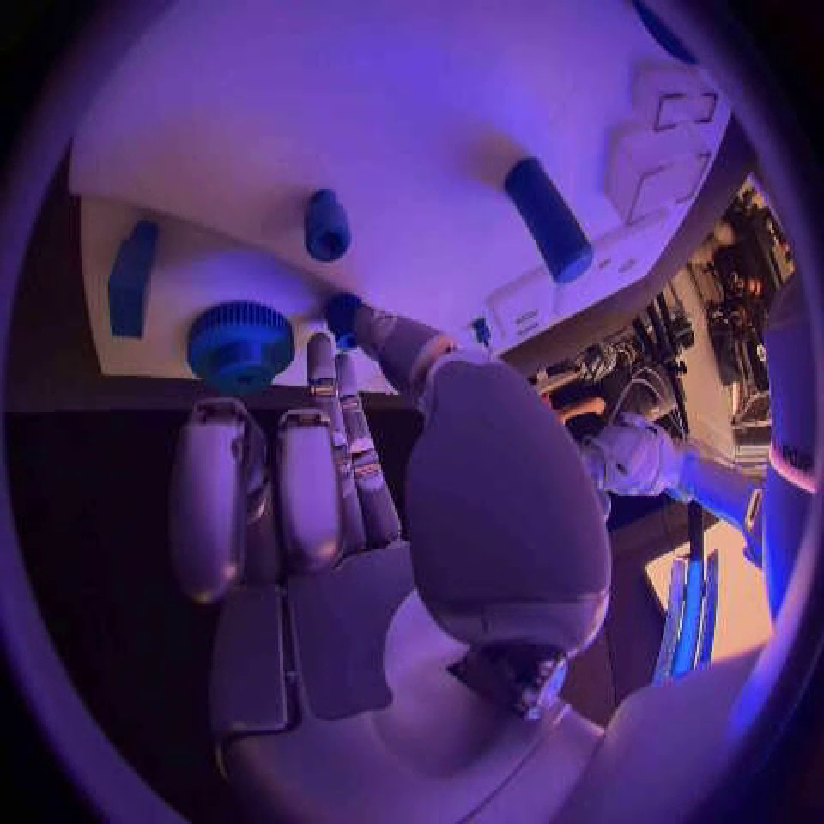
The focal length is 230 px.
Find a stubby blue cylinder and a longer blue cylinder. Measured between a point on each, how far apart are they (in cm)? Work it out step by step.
Stubby blue cylinder: pixel (328, 225), depth ≈ 5.2 cm
Longer blue cylinder: pixel (548, 217), depth ≈ 5.7 cm
Gap in the image plane ≈ 6.8 cm
Depth gap = 5.7 − 5.2 = 0.5 cm
Distance = √(gap in the image plane² + depth gap²) = √(6.8² + 0.5²) = 6.8 cm
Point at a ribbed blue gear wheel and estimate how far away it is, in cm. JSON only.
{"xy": [239, 344], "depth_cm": 9.3}
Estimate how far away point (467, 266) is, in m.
0.12
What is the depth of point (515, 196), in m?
0.06
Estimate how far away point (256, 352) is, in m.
0.10
